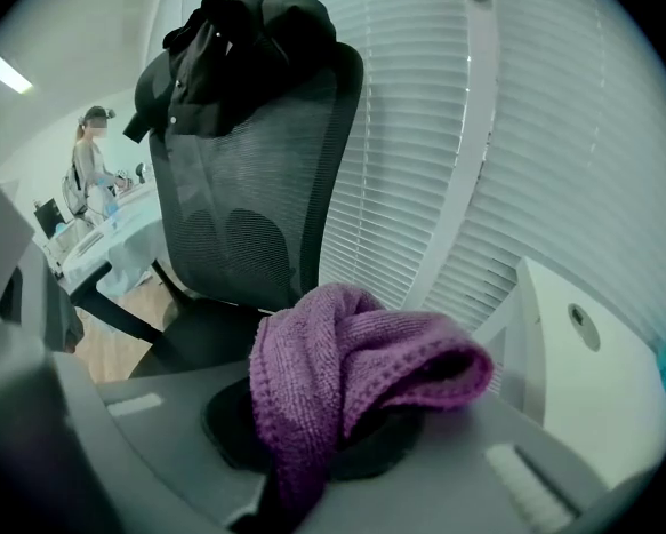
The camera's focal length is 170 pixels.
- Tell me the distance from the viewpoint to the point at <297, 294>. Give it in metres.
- About 0.349 metres.
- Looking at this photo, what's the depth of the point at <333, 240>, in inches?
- Approximately 18.8 inches.
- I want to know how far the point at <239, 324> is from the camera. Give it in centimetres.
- Depth: 42.2 centimetres.
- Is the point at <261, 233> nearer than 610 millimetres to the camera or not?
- Yes
